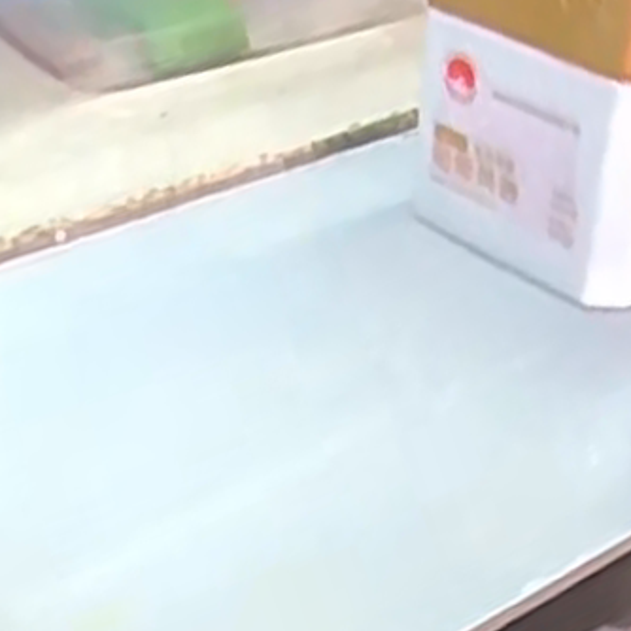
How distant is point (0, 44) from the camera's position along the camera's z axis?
68.0 cm

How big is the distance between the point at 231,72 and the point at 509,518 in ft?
0.793

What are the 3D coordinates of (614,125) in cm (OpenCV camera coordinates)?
(10.2, -6.5, 48.1)

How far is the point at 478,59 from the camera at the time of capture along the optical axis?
0.520 metres

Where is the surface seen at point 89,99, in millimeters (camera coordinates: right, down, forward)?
(-100, -96, 641)

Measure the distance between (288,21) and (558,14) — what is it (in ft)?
0.875

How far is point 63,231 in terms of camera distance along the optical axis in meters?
0.547

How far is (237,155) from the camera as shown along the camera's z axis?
599 millimetres

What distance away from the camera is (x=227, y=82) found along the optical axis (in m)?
0.656

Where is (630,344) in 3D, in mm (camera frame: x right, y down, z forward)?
(127, 12, 561)

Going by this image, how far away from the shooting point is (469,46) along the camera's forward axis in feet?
1.710

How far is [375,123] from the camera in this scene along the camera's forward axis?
0.628 m

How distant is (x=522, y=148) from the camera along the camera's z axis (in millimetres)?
519

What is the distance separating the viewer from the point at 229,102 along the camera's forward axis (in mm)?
641
